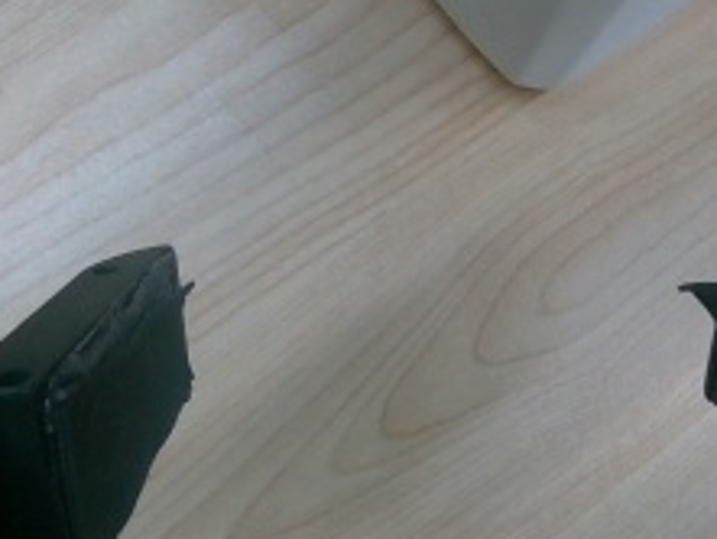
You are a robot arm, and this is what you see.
i need the depth for the surface at <507, 66>
Tell me briefly.
The depth of the surface at <507, 66> is 180 mm.
Depth-wise, the surface at <595, 495> or the surface at <17, 433>: which comes first? Answer in a sentence.
The surface at <595, 495> and the surface at <17, 433> differ in depth, and the closer of them is the surface at <17, 433>.
How far does the surface at <475, 63> lie from the point of view of this shot? Answer in a sentence.
The distance from the camera to the surface at <475, 63> comes out to 193 mm.
What's the length of the vector from the surface at <595, 495> to the surface at <507, 66>? Answer in a sentence.
The vector from the surface at <595, 495> to the surface at <507, 66> has a length of 112 mm.
I need the actual distance from the surface at <475, 63> to the surface at <238, 306>, not the on-screen one. Answer in a sentence.
Measured point to point, the surface at <475, 63> and the surface at <238, 306> are 91 mm apart.
Let me know the depth of the surface at <442, 306>. Answer in a sentence.
The z-distance from the camera to the surface at <442, 306> is 182 mm.
Judge whether the surface at <491, 254> lies more than 440 mm away from the camera. Reply YES or NO.
NO
